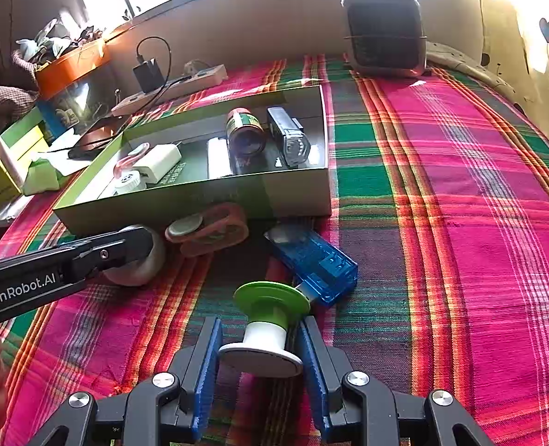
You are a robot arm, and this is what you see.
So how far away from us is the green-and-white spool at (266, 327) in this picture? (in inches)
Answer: 4 inches.
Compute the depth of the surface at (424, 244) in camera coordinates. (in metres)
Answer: 0.14 metres.
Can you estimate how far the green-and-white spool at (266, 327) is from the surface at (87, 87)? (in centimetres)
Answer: 76 centimetres.
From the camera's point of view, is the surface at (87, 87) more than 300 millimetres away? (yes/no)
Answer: Yes.
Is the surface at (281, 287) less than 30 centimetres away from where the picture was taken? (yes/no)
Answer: Yes.
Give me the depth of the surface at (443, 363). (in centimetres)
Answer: 10 centimetres.
